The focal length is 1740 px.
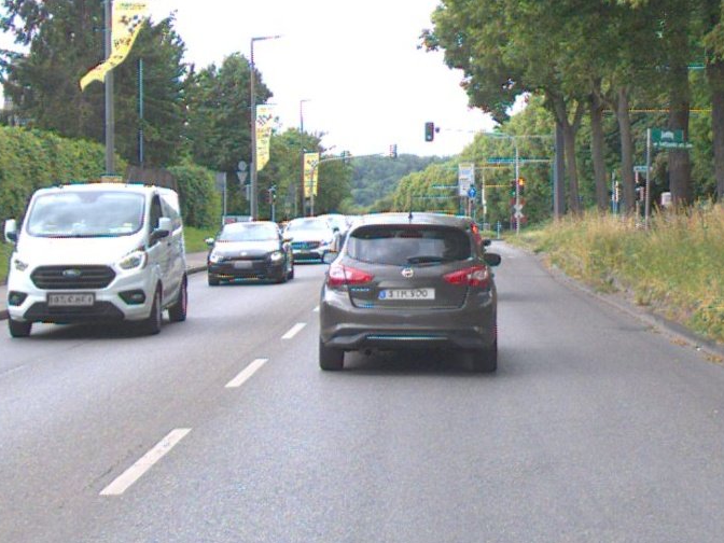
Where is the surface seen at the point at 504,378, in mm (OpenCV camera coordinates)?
(1381, 982, 16745)

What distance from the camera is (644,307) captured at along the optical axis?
26.9 meters

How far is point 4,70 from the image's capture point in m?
77.7

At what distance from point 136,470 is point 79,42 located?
222ft

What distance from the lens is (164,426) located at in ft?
42.5

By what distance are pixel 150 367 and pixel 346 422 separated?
18.8ft

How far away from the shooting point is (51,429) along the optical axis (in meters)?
13.0

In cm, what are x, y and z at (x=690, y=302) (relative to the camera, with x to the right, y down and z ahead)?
(464, 41, 2441)

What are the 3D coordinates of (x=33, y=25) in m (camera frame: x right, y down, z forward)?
(-14.01, -10.08, 75.25)

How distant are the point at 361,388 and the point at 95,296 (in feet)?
28.0

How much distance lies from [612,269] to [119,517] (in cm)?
2720

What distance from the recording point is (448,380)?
16409 millimetres

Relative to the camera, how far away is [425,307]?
647 inches

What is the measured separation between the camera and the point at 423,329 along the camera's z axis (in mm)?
16369

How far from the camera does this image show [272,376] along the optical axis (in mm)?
16786

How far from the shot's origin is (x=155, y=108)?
77.1 metres
